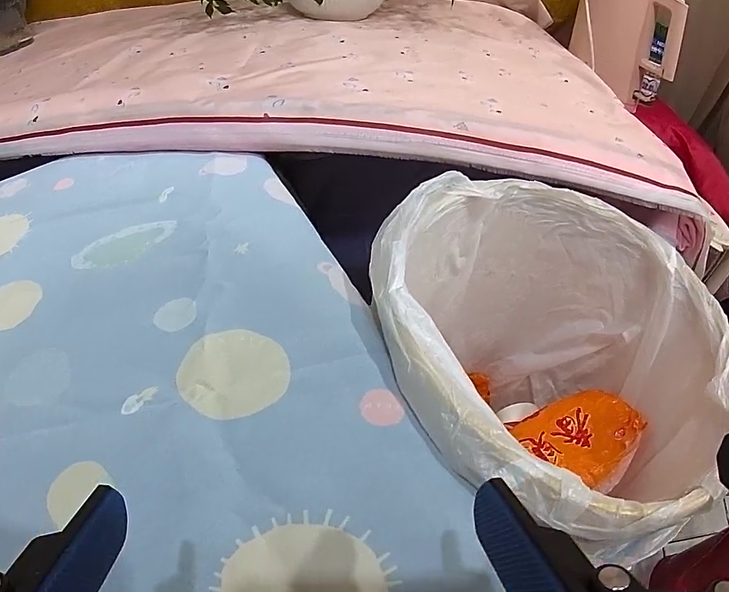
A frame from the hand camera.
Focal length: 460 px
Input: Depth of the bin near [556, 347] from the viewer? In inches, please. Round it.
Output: about 16 inches
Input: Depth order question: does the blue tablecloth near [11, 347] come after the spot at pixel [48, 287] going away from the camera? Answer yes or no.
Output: no
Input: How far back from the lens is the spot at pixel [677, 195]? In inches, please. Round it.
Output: about 13 inches
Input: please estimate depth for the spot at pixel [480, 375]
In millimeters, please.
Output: about 446 millimeters
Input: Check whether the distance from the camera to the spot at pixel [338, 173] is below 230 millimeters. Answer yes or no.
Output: no
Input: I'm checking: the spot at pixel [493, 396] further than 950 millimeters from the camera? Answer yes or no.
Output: no
